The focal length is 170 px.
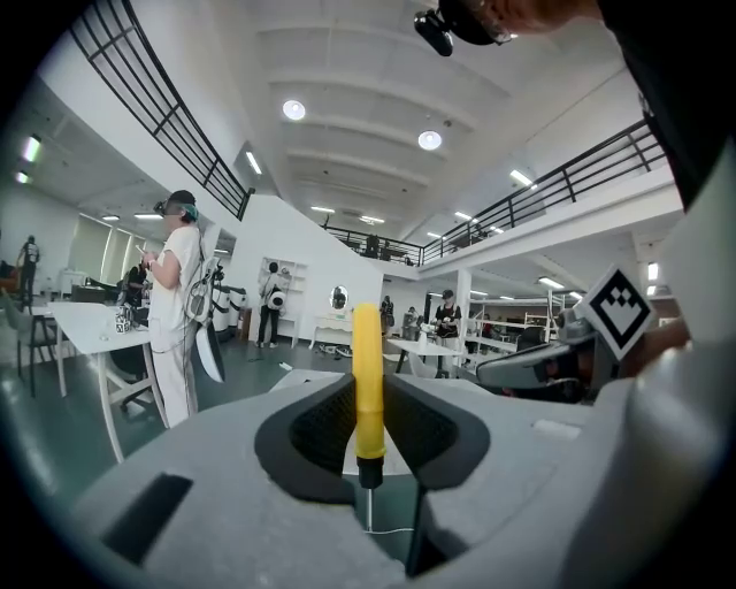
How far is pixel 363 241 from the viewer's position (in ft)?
20.699

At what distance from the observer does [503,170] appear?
3733 millimetres

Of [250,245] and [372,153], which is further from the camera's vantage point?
[372,153]

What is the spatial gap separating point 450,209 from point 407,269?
10.121 feet

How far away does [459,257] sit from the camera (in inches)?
159.66

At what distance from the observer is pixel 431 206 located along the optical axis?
6.241m

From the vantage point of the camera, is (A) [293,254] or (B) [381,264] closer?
(A) [293,254]

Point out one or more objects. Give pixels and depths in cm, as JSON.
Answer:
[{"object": "yellow-handled screwdriver", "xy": [366, 383], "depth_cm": 10.1}]

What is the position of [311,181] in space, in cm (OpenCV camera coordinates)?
(-236.9, -449.8, 634.8)

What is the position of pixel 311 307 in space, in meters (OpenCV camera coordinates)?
(-1.352, 0.448, 3.982)

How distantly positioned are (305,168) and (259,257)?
14.397 ft

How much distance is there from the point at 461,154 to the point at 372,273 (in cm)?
473.7

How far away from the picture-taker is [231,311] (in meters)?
3.095

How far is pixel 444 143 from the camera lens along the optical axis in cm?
411.8

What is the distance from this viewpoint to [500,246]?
9.020 feet

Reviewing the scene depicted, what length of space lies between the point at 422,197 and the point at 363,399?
792.3 cm

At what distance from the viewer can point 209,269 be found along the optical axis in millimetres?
820

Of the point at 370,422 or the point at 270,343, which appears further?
the point at 270,343
